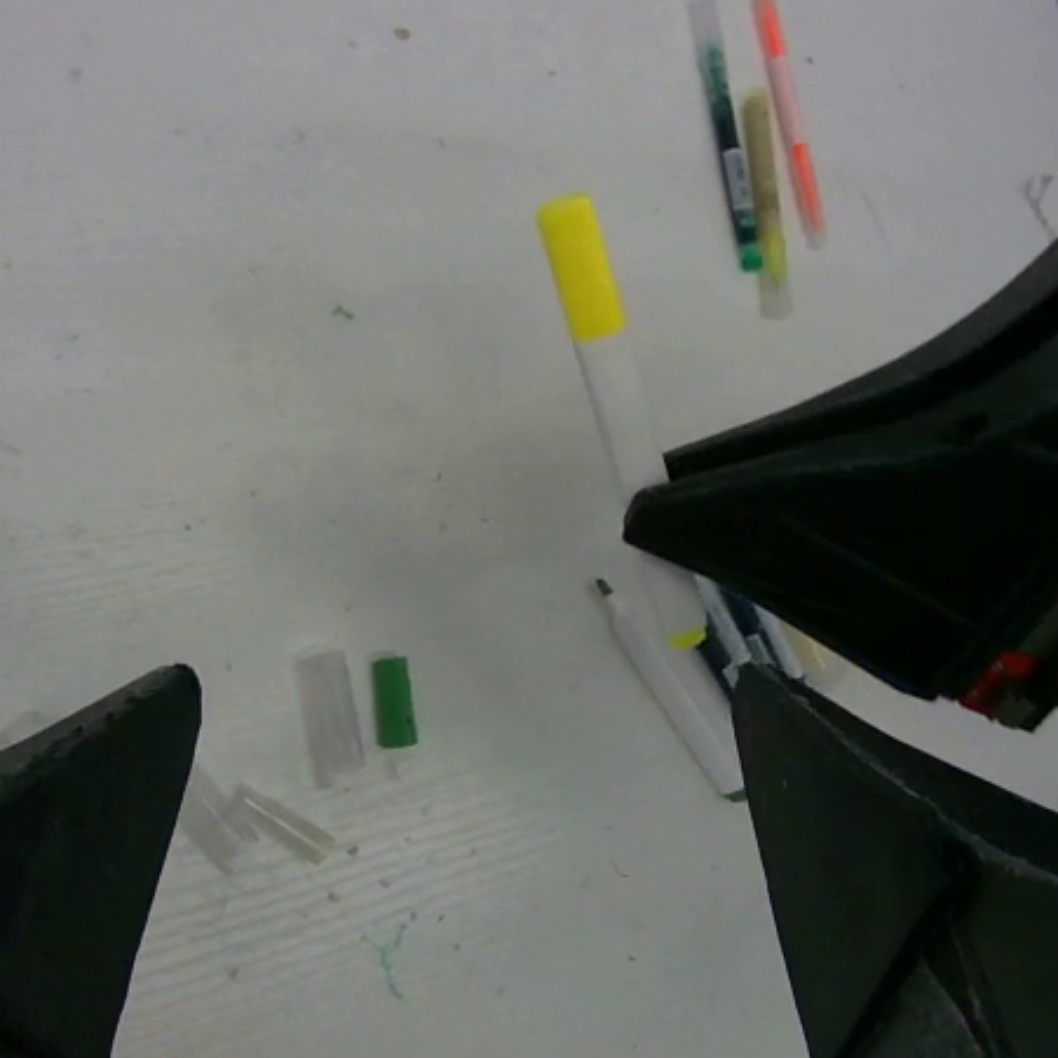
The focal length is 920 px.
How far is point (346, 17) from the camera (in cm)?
35.3
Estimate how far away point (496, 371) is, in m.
0.361
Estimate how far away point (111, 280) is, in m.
0.294
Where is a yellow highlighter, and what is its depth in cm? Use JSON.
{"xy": [568, 219], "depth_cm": 18.5}
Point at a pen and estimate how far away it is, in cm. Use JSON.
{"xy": [704, 8], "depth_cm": 45.7}
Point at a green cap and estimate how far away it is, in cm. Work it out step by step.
Position in the image: (390, 669)
Opposite edges: (390, 655), (397, 746)
Span in the image = √((397 − 390)² + (746 − 655)²) = 91 px
Actual span ≈ 3.1 cm
Distance = focal length × actual span ÷ span in the image = 920 × 3.1 ÷ 91 = 31.3 cm
